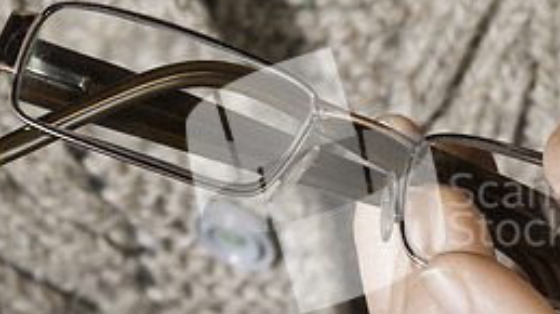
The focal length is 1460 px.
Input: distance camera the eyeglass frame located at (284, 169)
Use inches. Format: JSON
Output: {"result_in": 10}
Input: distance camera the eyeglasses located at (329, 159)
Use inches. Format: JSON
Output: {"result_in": 10}
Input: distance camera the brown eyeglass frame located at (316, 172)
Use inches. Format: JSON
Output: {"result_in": 10}
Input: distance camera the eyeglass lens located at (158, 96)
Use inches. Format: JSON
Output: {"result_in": 10}
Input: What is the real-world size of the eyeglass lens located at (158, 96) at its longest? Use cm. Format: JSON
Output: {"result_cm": 5}
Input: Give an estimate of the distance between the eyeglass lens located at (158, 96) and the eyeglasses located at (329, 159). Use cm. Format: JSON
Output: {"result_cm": 3}
